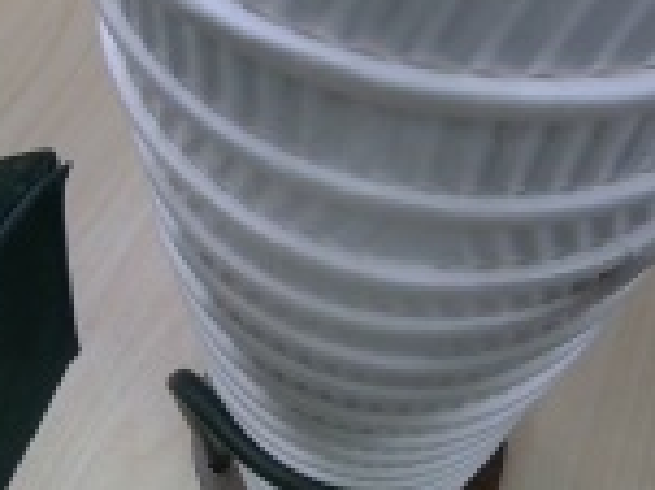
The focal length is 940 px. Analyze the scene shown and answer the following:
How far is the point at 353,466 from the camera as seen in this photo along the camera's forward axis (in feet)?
0.614

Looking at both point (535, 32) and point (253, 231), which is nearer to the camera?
point (535, 32)

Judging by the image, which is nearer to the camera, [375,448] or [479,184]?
[479,184]

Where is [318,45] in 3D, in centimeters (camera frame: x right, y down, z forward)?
(-0.1, -1.6, 7.4)

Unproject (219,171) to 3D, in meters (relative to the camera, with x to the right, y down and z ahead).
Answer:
(-0.012, -0.008, 0.103)

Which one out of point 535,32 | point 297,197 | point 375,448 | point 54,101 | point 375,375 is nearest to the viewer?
point 535,32

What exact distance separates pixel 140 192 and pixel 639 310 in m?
0.200

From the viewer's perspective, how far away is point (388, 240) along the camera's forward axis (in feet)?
0.328

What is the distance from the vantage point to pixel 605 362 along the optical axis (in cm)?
35.7

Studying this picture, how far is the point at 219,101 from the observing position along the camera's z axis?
0.291 ft

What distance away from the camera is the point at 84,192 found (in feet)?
1.225

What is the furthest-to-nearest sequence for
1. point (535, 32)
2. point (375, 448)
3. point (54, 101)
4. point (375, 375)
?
point (54, 101) → point (375, 448) → point (375, 375) → point (535, 32)

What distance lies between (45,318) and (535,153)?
0.049m

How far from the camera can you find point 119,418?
340 mm

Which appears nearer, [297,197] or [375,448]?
[297,197]

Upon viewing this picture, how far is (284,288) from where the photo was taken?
0.116 m

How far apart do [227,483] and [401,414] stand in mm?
187

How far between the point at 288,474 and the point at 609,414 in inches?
7.14

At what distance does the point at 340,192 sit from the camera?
0.091 m

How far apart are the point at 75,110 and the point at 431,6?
13.45 inches

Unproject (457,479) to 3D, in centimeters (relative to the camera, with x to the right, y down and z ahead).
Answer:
(2.9, 5.2, 21.9)

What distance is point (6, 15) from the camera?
405 millimetres

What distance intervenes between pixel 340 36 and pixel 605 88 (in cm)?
2.1
